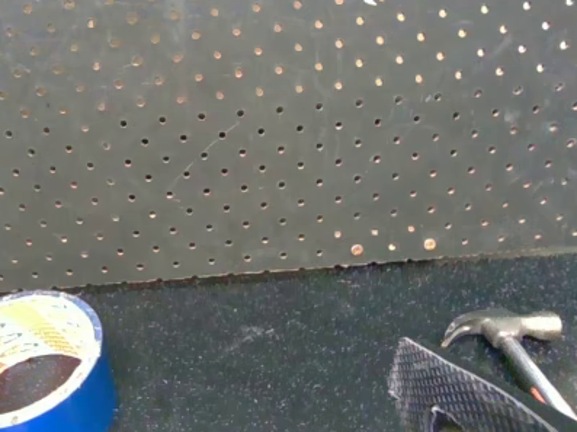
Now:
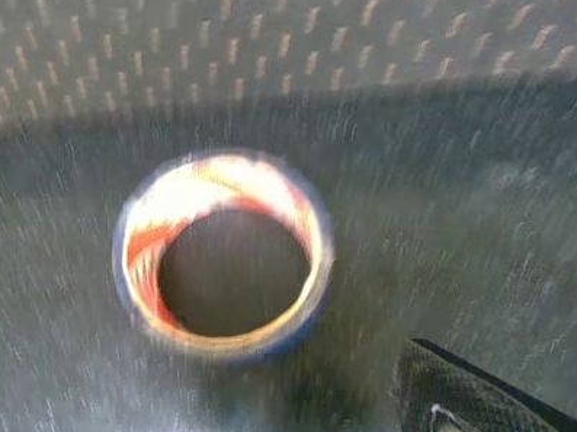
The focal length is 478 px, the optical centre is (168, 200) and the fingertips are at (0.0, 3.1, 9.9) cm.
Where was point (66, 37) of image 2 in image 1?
out of view
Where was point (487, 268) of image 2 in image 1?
[238, 396]
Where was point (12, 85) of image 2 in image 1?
out of view
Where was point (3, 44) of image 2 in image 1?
out of view
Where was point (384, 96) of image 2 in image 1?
[175, 285]
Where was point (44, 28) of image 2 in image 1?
out of view
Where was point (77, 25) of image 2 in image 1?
out of view
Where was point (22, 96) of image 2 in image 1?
out of view
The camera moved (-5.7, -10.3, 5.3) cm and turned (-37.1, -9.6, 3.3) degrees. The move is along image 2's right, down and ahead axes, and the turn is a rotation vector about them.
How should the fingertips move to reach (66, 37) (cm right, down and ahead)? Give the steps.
In image 1: out of view, so can't triangulate
Depth ≈ 25.1 cm
Right of the camera = (x - centre x) × depth / focal length = (66 - 168) × 25.1 / 478 = -5.4 cm
Down from the camera = (y - centre y) × depth / focal length = (37 - 200) × 25.1 / 478 = -8.6 cm
Offset = (right, down, depth) - fingertips = (-5.4, -8.6, 25.1) - (0.0, 3.1, 9.9) = (-5.4, -11.7, 15.2) cm
Between the fingers? no
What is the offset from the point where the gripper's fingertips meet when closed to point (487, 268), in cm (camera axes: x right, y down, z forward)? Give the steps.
In image 1: (238, 396)
Lens distortion: small
Without the rotation = (238, 396) rotated by (37.1, 9.6, -3.3) degrees = (323, 67)
Disparity in y = 67 - 268 = -201 px
Pixels from centre = 67 - 200 = -133 px
Depth = (focal length × move down - pixels from centre × move ahead) / disparity = (478 × (-10.3) - (-133) × 5.3) / (-201) = (-4923.4 - (-704.9)) / (-201) = -4218.5 / (-201) = 21.0 cm
Right of the camera ≈ 14.2 cm
Down from the camera ≈ 3.0 cm
Offset = (right, down, depth) - fingertips = (14.2, 3.0, 21.0) - (0.0, 3.1, 9.9) = (14.2, -0.1, 11.1) cm
Between the fingers? no
